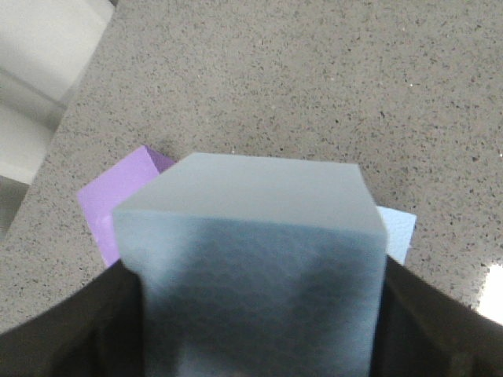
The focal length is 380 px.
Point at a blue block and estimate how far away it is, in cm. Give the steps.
Pixel: (255, 253)
Endpoints: (126, 265), (384, 265)
Apparent span = 384 - 126 = 258 px
Real span ≈ 5.6 cm
Depth = focal length · real span / apparent span = 380 · 5.6 / 258 = 8.2 cm
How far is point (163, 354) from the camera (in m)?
0.093
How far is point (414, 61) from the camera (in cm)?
28.4
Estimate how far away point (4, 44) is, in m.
0.321
